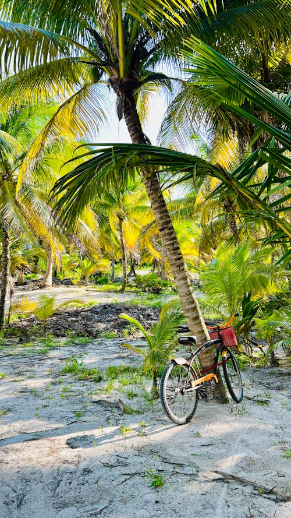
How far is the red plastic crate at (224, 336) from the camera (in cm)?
418.0
